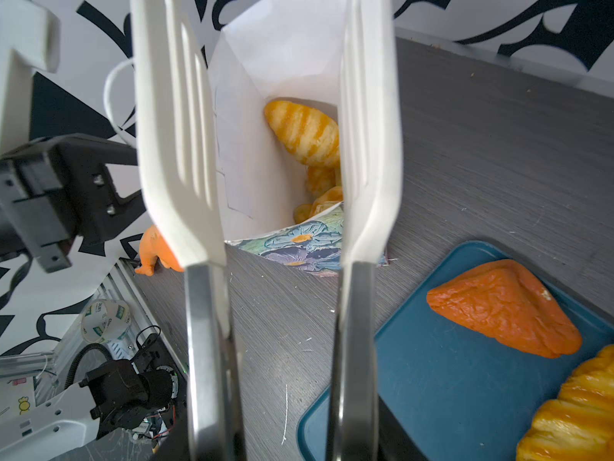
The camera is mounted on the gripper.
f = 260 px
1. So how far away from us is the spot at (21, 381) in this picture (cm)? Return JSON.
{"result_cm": 56.4}
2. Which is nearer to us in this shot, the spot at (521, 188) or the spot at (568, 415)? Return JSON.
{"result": "spot at (568, 415)"}
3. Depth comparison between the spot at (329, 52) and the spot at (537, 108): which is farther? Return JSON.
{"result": "spot at (537, 108)"}
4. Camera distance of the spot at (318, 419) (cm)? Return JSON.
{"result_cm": 37.9}
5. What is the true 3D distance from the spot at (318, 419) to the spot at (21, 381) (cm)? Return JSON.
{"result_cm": 73.5}
